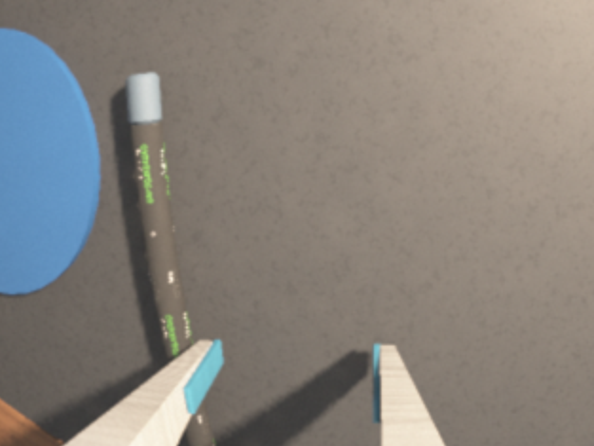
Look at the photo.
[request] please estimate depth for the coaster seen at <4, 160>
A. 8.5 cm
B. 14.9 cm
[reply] B. 14.9 cm
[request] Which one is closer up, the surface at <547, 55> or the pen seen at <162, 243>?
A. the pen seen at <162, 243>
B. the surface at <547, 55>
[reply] B. the surface at <547, 55>
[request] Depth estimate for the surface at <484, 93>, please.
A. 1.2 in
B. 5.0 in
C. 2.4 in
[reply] B. 5.0 in
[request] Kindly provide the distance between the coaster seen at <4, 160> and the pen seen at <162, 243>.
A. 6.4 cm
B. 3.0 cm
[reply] A. 6.4 cm
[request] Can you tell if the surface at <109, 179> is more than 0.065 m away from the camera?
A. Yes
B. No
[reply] A. Yes
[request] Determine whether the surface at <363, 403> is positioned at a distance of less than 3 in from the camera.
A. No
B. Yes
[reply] A. No
